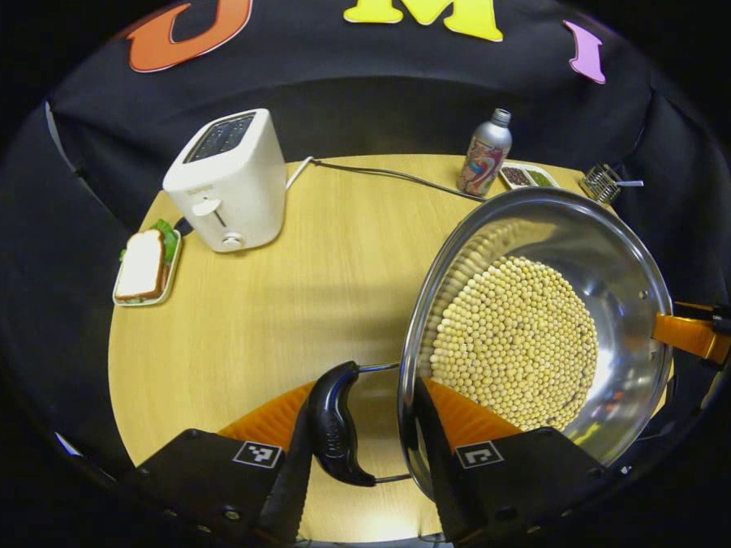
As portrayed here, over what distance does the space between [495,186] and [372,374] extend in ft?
1.38

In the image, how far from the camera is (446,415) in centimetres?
9.2

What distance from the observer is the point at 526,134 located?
1.595 feet

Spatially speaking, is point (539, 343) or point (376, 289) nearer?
point (539, 343)

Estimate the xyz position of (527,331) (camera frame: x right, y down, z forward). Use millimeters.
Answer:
(125, 51, 168)

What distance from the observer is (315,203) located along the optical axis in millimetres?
397

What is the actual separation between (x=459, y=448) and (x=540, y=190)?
176 mm

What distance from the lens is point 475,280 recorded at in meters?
0.18

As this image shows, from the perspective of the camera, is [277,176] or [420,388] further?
[277,176]

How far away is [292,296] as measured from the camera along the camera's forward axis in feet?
1.03

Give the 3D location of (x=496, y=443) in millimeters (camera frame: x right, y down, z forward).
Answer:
(44, 65, 62)

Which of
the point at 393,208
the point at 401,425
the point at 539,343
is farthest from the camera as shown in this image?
the point at 393,208

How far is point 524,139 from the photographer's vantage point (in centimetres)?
50.4

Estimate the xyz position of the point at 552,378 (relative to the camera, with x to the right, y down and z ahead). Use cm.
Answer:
(14.9, 9.5, 15.2)

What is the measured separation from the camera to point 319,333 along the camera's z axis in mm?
290

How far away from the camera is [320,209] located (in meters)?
0.39

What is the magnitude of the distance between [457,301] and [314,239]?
241 millimetres

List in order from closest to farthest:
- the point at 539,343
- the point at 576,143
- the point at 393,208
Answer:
1. the point at 539,343
2. the point at 393,208
3. the point at 576,143

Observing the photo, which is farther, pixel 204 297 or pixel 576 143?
pixel 576 143

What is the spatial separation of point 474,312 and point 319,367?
183 millimetres

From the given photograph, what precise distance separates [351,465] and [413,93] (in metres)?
0.60

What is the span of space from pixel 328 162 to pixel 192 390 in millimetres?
486

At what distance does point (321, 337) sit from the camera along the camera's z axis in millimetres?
288
